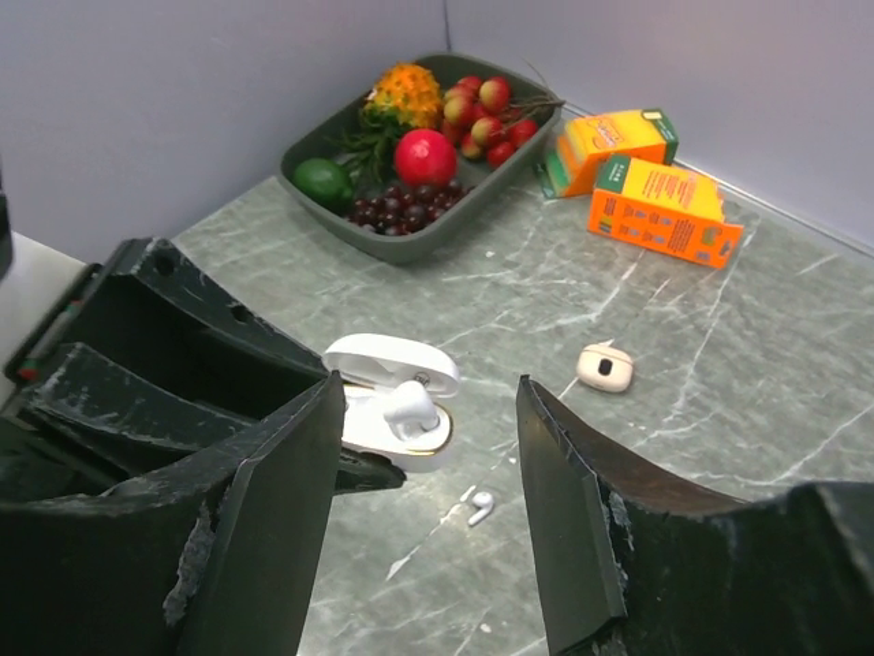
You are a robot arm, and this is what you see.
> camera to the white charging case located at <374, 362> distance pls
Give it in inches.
7.9 inches.
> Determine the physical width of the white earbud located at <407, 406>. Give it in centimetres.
1.8 centimetres.
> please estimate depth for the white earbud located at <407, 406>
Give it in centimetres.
19.2 centimetres.
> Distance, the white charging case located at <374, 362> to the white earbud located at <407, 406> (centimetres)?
2.2 centimetres.
